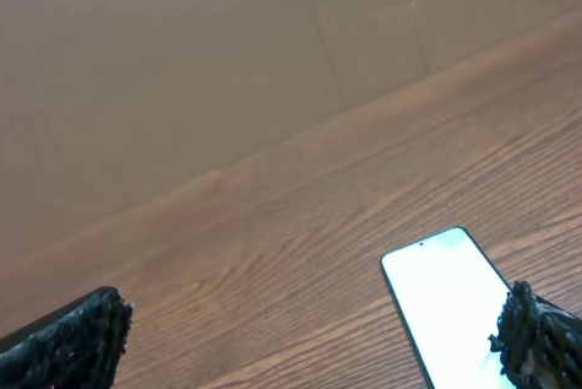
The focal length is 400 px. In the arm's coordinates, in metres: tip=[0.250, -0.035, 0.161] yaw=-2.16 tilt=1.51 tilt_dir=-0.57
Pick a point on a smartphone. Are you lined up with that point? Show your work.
Smartphone: pixel (447, 285)
Going straight down, the gripper lands: below the picture
Error right in the picture: about 0.044 m
Error up in the picture: about 0.147 m
Picture right, in the arm's axes = (cos(yaw), sin(yaw)) = (cos(-2.16), sin(-2.16)) = (-0.556, -0.831)
Picture up, in the arm's axes = (-sin(yaw), cos(yaw)) = (0.831, -0.556)
Move = error right * picture right + error up * picture up = 0.044 * (-0.556, -0.831) + 0.147 * (0.831, -0.556) = (0.098, -0.118) m
New position = tip + move = (0.250, -0.035) + (0.098, -0.118) = (0.348, -0.153) m
Distance to move = sqrt(0.098^2 + (-0.118)^2) = 0.153 m
Lined up (within 0.02 m)? 0.153 >= 0.02, so no
